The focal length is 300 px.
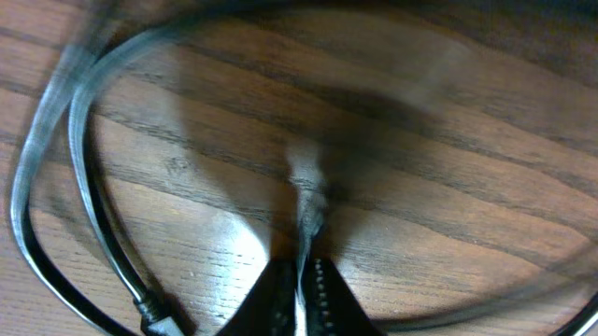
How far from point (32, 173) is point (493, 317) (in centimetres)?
15.2

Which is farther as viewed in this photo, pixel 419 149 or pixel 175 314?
pixel 175 314

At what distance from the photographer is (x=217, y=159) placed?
7.5 cm

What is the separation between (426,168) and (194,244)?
68 millimetres

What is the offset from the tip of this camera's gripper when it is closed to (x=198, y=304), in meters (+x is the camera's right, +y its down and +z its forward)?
(-0.034, 0.013, 0.009)

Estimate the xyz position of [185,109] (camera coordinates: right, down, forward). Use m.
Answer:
(-0.026, -0.013, 0.069)

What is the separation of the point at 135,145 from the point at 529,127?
95mm

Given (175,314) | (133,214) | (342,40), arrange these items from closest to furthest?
1. (342,40)
2. (133,214)
3. (175,314)

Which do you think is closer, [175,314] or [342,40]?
[342,40]

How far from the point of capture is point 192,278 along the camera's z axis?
0.098m

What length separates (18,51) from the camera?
0.063m

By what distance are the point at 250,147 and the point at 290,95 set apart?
1.6 centimetres

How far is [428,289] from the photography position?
0.101 m

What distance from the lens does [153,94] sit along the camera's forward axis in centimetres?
6.7

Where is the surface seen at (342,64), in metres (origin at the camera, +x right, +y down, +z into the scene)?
(0.009, -0.022, 0.064)

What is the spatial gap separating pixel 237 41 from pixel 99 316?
104mm

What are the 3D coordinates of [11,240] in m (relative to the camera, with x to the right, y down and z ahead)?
(-0.086, 0.021, 0.089)

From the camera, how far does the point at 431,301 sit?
0.104 meters

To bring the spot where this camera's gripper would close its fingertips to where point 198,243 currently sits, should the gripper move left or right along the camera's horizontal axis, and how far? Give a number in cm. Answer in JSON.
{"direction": "left", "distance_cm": 2.9}

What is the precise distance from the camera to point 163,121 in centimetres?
7.1

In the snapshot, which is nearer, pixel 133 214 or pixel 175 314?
pixel 133 214

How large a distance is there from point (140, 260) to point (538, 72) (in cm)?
11.6

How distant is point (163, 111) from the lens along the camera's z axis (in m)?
0.069

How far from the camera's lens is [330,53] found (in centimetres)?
6.3

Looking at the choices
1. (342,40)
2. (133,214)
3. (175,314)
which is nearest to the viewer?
(342,40)

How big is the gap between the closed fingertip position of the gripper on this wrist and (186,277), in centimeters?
3.6

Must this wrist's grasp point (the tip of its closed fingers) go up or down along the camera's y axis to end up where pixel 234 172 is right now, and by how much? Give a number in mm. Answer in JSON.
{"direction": "up", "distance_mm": 33}
